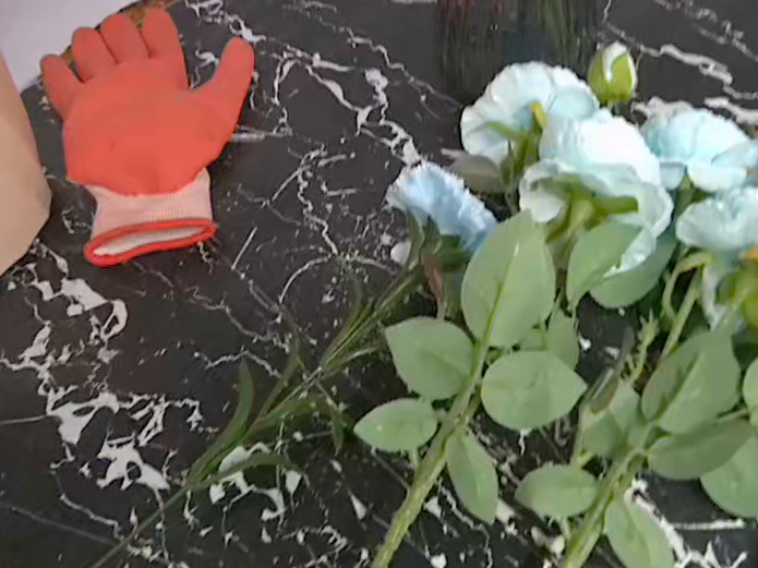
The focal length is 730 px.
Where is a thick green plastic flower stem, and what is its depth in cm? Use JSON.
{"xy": [623, 467], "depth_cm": 27.9}
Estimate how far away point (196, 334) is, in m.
0.371
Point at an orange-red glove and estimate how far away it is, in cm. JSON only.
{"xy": [143, 134], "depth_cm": 42.8}
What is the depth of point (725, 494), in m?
0.305
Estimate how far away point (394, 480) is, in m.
0.323
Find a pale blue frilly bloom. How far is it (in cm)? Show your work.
Location: (594, 153)
Opposite edges: (541, 144), (666, 227)
Size in the image = sqrt((666 - 541)^2 + (227 - 144)^2) = 150 px
Physical size: about 6.9 cm
Depth = focal length * physical size / size in the image = 730 * 6.9 / 150 = 33.6 cm
